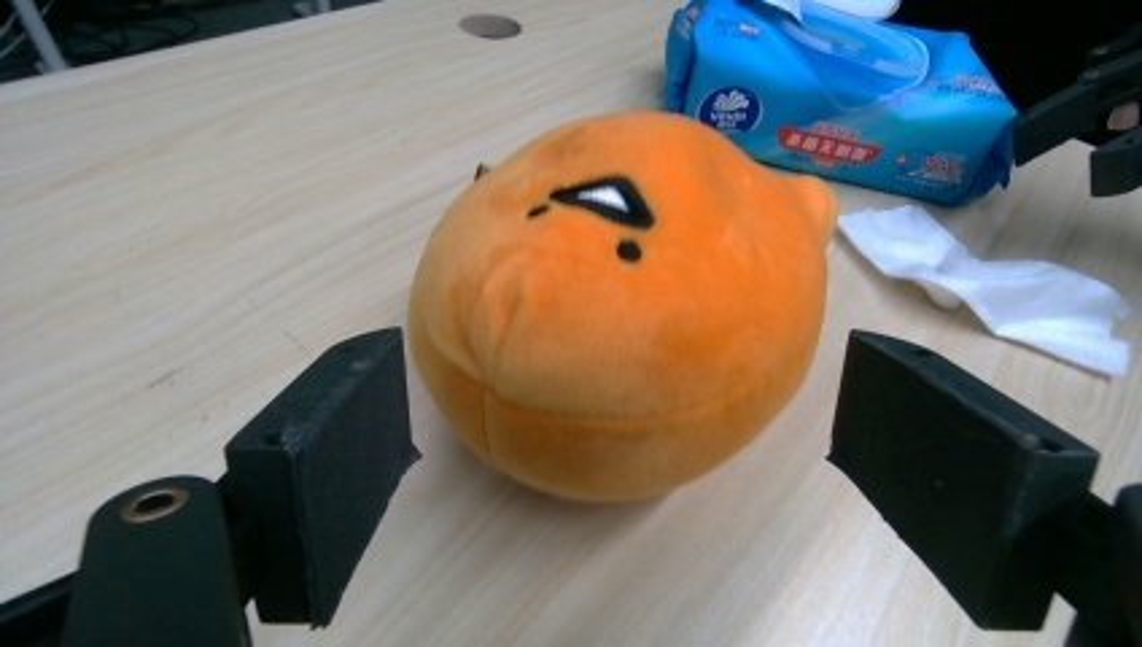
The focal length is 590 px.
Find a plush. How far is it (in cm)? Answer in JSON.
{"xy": [620, 295], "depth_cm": 13.3}
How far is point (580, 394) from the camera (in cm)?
13.4
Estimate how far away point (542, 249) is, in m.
0.137
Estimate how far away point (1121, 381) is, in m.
0.275
